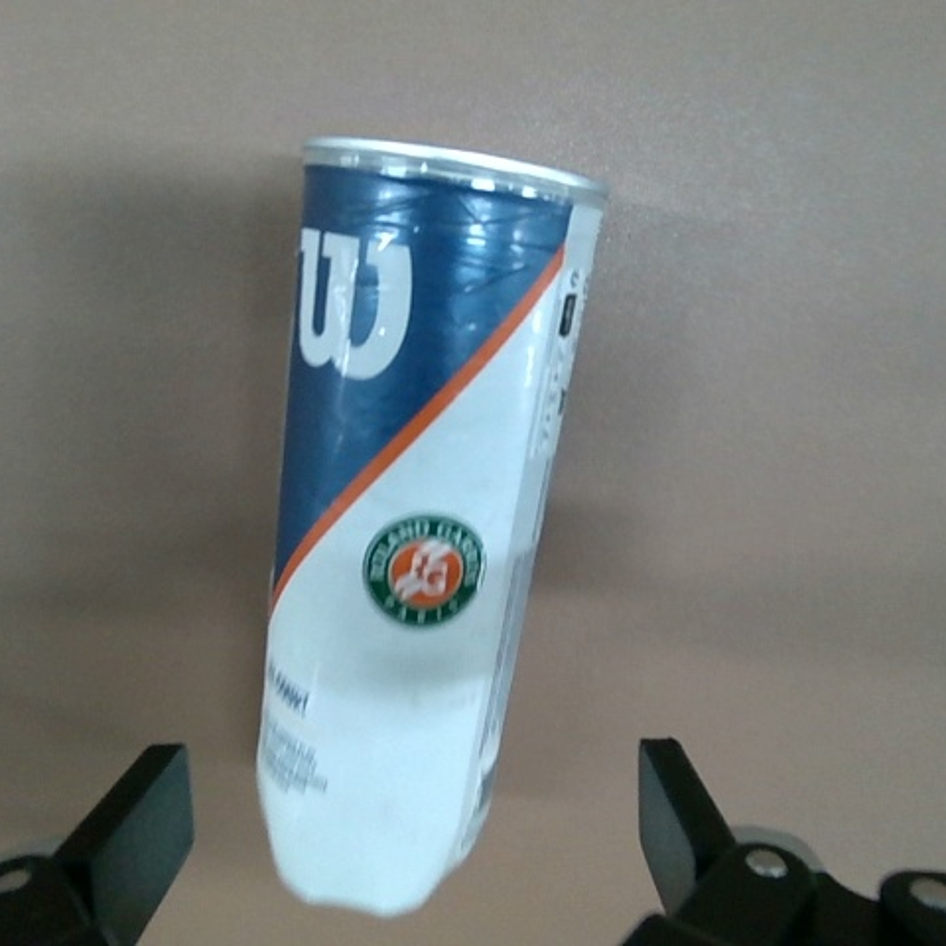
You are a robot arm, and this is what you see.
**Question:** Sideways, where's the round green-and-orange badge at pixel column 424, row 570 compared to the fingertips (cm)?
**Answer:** 0.1 centimeters right

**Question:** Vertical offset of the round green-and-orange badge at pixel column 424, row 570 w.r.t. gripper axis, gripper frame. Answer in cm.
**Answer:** 3.4 centimeters up

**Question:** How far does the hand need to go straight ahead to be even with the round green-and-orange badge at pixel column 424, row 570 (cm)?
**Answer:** 2.5 centimeters

